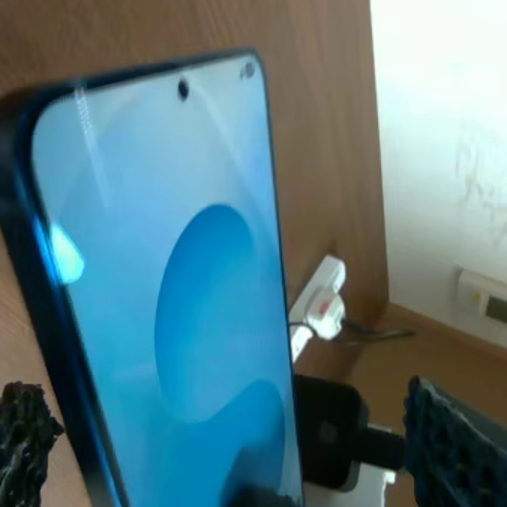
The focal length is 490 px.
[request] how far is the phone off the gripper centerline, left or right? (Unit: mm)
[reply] left: 15
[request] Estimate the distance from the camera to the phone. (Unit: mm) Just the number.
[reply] 75
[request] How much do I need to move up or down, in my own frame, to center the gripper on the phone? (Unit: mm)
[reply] up: 50
